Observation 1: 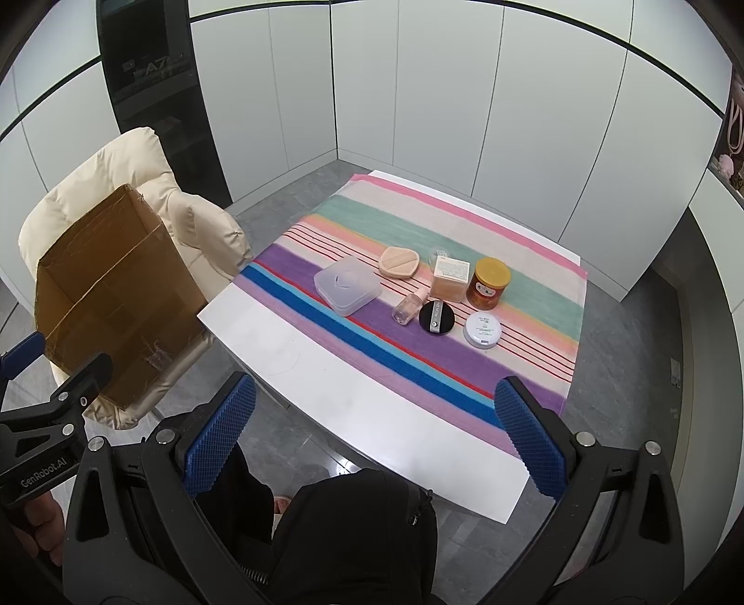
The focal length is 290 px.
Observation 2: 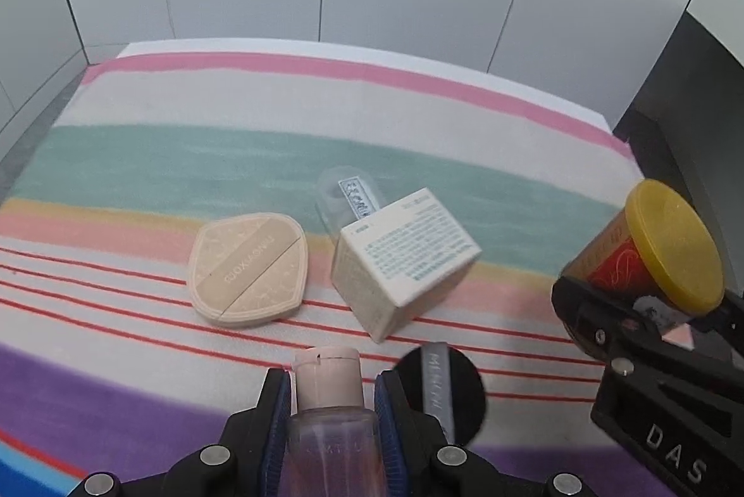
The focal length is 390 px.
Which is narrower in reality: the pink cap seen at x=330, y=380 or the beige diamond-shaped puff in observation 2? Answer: the pink cap
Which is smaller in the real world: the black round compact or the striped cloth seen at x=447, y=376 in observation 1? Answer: the black round compact
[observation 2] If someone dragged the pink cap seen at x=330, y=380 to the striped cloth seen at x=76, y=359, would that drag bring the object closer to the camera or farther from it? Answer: farther
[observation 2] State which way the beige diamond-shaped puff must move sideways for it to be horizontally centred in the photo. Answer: right
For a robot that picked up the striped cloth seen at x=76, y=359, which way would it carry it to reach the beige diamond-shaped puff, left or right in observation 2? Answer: right
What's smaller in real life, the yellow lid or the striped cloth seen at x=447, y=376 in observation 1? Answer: the yellow lid
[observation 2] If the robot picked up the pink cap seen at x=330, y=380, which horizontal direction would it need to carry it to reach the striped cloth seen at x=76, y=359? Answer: left
